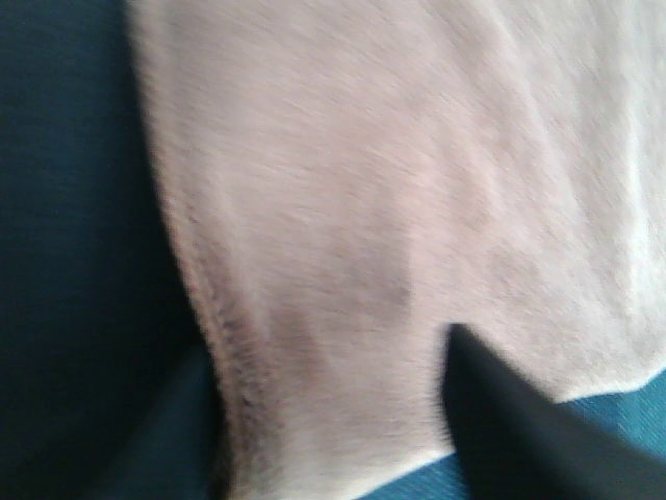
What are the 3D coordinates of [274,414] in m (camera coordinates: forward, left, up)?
(0.115, 0.013, -0.041)

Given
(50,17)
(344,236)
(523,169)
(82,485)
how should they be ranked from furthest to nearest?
(523,169), (344,236), (50,17), (82,485)

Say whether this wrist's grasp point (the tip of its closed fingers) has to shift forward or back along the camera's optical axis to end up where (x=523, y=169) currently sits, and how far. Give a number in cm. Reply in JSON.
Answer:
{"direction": "forward", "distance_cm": 4.2}

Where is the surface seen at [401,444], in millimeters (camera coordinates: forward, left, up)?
(137, -19, -58)

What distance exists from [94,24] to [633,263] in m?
0.194

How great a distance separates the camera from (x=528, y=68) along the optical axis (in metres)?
0.161

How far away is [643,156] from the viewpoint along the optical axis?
19.5 cm

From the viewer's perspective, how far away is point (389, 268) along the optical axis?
0.133m

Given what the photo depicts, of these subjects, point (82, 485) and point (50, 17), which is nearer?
point (82, 485)

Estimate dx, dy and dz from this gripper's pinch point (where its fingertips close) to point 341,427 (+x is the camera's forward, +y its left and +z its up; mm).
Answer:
(5, -3, -17)

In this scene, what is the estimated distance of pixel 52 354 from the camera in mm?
100

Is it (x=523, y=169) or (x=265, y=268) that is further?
(x=523, y=169)

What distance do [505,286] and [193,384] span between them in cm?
10.1

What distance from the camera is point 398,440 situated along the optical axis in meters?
0.137

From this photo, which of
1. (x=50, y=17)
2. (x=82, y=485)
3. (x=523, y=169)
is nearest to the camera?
(x=82, y=485)

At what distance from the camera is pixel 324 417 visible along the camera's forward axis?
12.3cm

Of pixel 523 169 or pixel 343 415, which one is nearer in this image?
pixel 343 415

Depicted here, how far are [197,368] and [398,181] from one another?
67mm

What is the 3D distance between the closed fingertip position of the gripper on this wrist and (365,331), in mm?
14

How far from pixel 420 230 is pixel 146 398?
0.260 ft

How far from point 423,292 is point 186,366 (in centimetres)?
6.6

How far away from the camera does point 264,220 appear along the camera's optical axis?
113mm

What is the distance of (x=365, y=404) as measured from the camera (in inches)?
5.13

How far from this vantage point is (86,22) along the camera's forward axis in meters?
0.099

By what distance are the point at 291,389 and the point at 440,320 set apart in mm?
49

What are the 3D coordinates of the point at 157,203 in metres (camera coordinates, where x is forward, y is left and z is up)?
(0.104, 0.035, 0.005)

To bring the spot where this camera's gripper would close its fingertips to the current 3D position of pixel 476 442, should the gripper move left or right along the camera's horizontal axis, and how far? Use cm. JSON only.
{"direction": "right", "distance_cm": 3.0}
